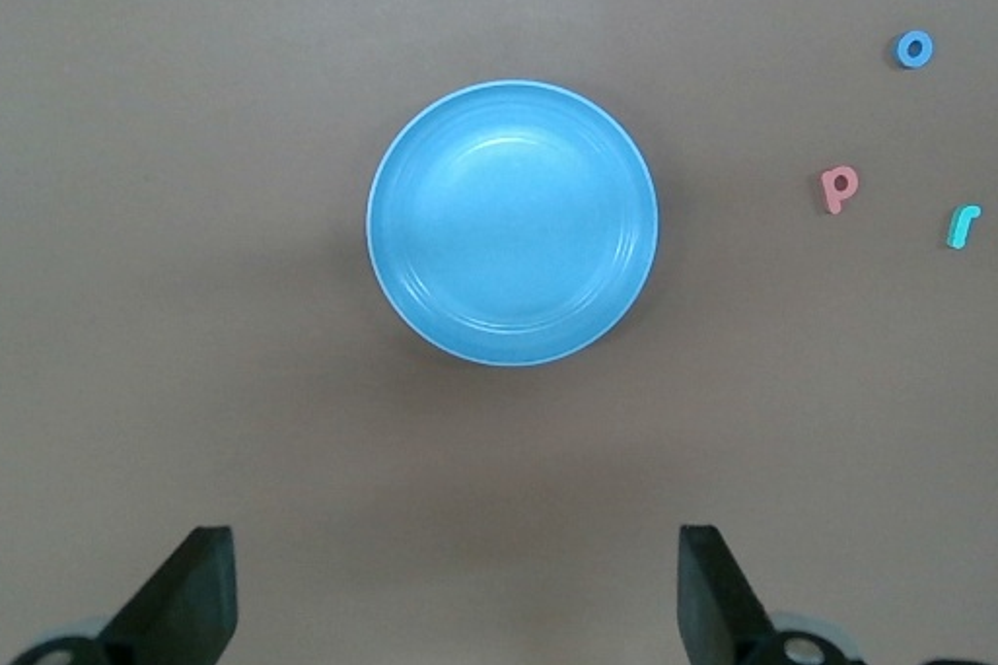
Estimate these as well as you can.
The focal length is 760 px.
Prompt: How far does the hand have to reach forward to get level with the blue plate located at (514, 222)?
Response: 37.1 centimetres along the approach axis.

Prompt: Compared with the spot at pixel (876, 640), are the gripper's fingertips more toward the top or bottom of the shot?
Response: The gripper's fingertips are nearer the top of the shot than the spot at pixel (876, 640).

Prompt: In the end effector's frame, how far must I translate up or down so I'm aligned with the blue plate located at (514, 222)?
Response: It's 5.4 centimetres up.

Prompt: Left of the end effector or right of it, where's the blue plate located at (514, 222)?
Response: The blue plate located at (514, 222)? right.

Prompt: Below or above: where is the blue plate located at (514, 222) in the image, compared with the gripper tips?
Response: The blue plate located at (514, 222) appears above the gripper tips in the image.

